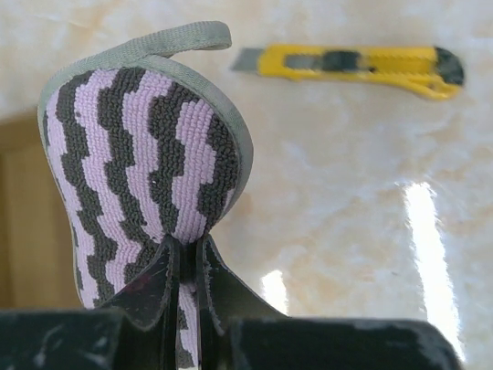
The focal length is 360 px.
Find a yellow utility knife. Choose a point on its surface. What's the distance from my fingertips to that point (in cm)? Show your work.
Where the fingertips would meet: at (191, 241), depth ≈ 14.9 cm
Yellow utility knife: at (431, 71), depth ≈ 22.3 cm
Ahead = object depth - fingertip depth = 22.3 - 14.9 = 7.4 cm
Right of the fingertips ≈ 14.9 cm
Down from the fingertips ≈ -9.7 cm
Distance = sqrt(ahead^2 + right^2 + down^2) = sqrt(7.4^2 + 14.9^2 + (-9.7)^2) = 19.3 cm
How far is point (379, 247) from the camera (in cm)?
24.0
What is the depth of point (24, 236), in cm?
33.3
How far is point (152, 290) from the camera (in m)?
0.089
